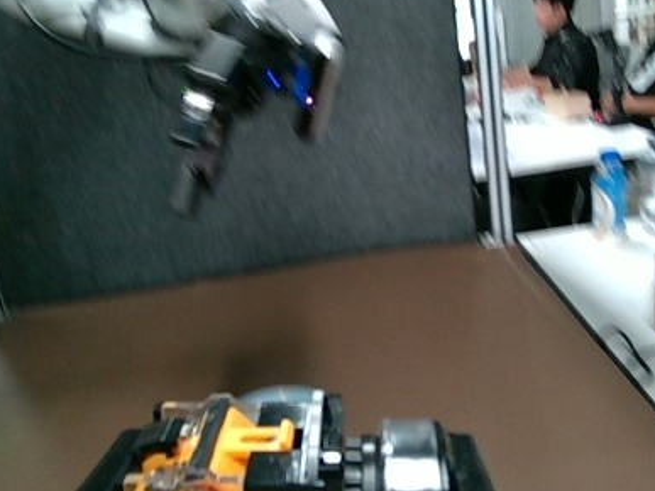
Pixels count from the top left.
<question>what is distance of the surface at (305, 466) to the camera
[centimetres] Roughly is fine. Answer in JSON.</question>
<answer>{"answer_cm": 13}</answer>
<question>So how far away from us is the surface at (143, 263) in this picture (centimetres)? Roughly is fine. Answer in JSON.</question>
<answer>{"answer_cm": 153}</answer>
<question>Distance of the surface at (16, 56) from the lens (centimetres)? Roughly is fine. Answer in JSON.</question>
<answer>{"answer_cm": 140}</answer>
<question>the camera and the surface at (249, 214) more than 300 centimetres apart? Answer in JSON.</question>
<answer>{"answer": false}</answer>
